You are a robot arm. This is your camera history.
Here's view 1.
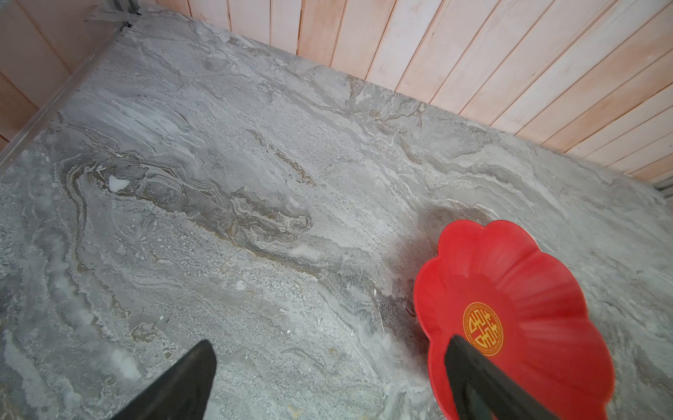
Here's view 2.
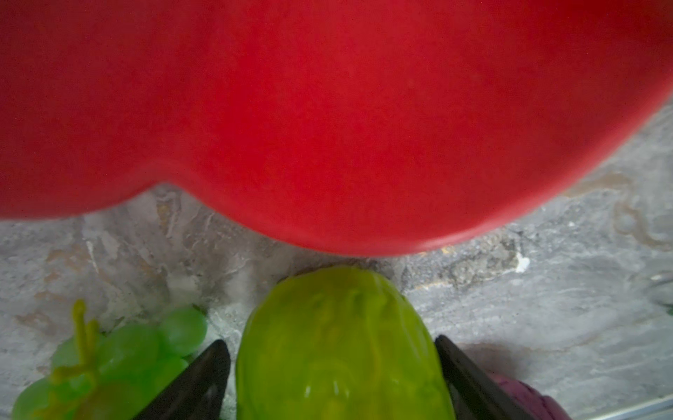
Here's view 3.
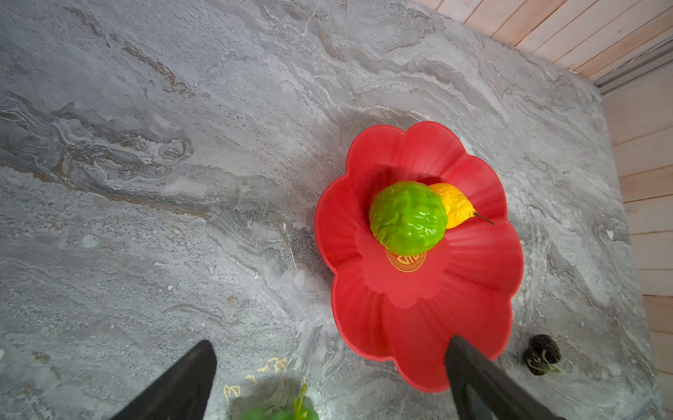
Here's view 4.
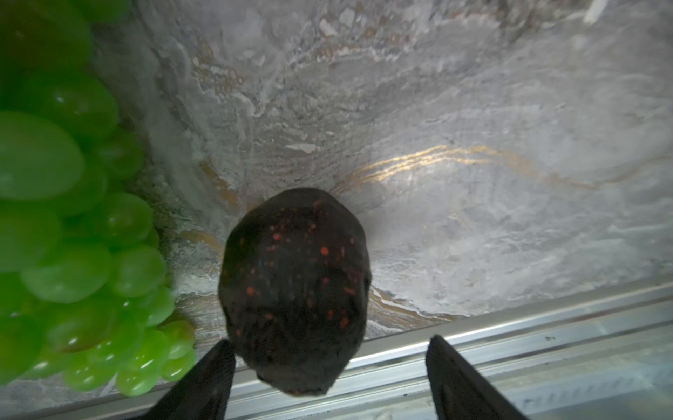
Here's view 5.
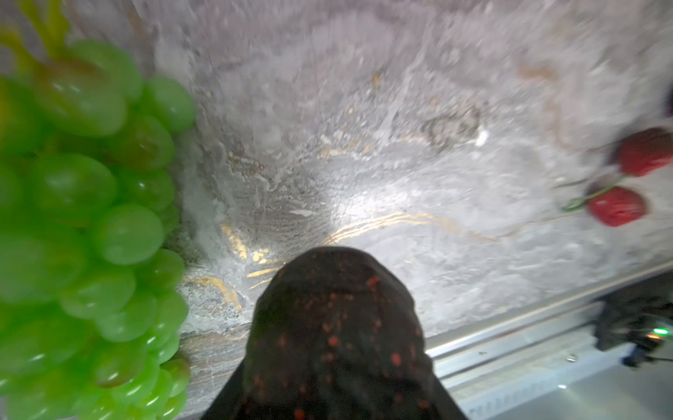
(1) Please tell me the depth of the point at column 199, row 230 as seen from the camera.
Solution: Looks like 122 mm.
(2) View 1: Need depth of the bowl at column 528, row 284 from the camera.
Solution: Its depth is about 324 mm.
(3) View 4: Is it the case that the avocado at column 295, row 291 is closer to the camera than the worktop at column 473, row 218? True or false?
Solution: True
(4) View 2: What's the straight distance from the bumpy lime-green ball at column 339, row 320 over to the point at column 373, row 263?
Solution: Approximately 45 mm.
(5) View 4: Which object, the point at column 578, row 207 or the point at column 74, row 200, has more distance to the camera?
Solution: The more distant is the point at column 578, row 207.
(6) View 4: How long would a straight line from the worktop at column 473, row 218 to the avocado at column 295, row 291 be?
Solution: roughly 99 mm
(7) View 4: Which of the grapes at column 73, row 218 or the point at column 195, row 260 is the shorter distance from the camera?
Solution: The grapes at column 73, row 218 sits closer.
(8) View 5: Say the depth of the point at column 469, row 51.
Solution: 118 mm from the camera.
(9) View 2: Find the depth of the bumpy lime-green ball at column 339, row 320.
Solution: Roughly 66 mm from the viewpoint.
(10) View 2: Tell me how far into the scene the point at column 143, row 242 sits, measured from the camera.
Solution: Depth: 98 mm.
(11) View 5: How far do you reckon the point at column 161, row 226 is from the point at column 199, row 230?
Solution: About 40 mm apart.
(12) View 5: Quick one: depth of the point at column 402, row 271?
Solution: It's 161 mm away.
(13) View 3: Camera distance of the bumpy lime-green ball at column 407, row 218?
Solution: Maybe 218 mm.
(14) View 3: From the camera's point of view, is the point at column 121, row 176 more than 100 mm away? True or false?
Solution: True
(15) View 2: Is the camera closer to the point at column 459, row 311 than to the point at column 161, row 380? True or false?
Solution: False
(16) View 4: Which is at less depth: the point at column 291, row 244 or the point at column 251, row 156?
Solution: It's the point at column 291, row 244.
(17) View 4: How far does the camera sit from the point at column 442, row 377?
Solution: 80 mm, roughly.
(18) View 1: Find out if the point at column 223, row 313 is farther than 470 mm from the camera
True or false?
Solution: False
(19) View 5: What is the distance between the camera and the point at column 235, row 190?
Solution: I'd say 119 mm.
